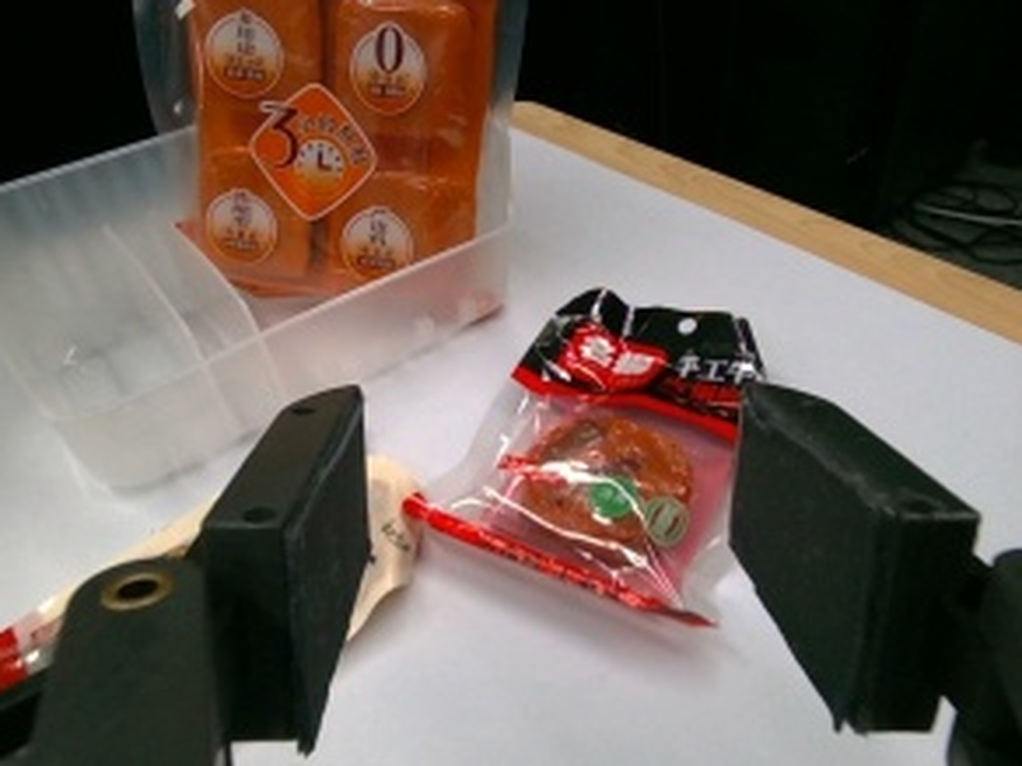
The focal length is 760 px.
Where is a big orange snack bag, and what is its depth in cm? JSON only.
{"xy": [334, 127], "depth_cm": 35.5}
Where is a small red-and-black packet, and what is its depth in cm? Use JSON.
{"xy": [607, 456], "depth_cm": 27.9}
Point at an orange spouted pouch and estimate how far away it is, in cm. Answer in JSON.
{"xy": [397, 526], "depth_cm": 27.7}
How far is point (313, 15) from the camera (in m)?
0.34
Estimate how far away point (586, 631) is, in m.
0.25
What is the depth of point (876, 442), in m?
0.08
